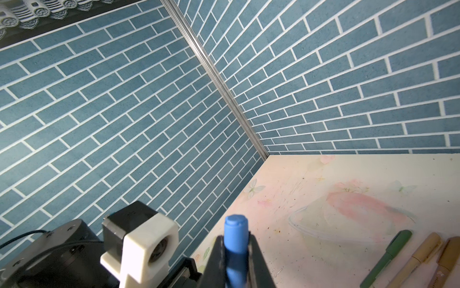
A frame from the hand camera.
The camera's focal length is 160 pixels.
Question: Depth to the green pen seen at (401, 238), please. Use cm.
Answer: About 30.7 cm from the camera.

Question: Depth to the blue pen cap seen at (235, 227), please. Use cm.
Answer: About 8.0 cm from the camera.

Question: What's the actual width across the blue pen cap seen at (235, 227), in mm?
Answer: About 12 mm across.

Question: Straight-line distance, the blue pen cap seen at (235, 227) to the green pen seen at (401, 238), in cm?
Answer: I get 40.9 cm.

